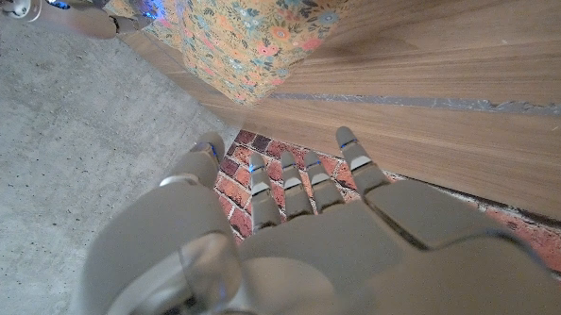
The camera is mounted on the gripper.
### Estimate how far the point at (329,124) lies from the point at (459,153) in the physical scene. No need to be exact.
Estimated: 22 centimeters.

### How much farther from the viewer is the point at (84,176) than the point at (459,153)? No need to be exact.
33 centimeters more distance.

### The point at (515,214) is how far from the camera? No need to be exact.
Roughly 39 centimeters.

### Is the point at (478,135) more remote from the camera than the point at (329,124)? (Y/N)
N

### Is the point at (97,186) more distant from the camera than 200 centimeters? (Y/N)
N

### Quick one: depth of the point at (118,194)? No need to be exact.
Depth: 74 centimeters.

